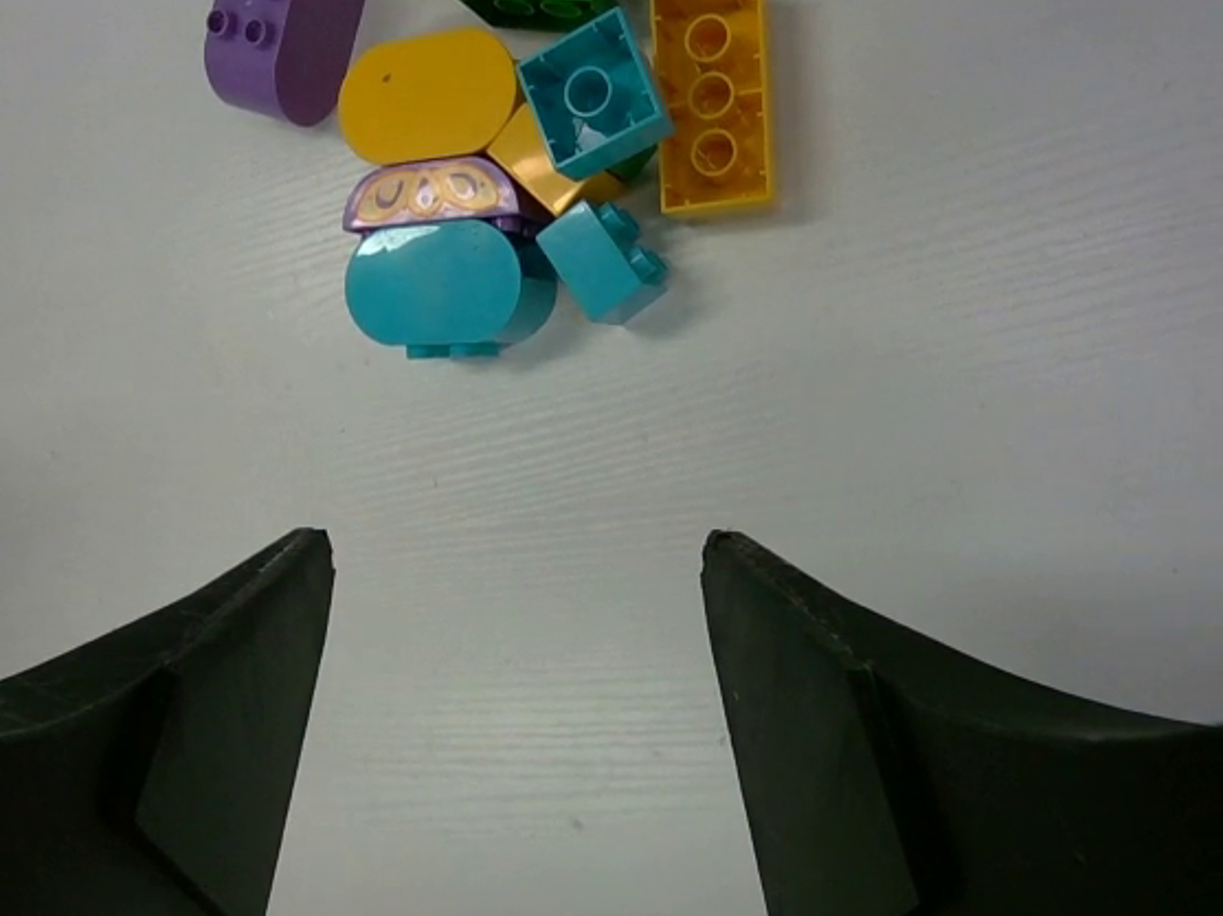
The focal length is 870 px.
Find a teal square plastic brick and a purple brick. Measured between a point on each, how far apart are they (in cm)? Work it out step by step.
Teal square plastic brick: pixel (591, 88), depth ≈ 22.7 cm
Purple brick: pixel (288, 3), depth ≈ 27.4 cm
Gap in the image plane ≈ 10.3 cm
Depth gap = 27.4 - 22.7 = 4.7 cm
Distance = √(gap in the image plane² + depth gap²) = √(10.3² + 4.7²) = 11.3 cm
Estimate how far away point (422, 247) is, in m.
0.27
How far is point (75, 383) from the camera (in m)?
0.38
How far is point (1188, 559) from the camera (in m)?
0.22
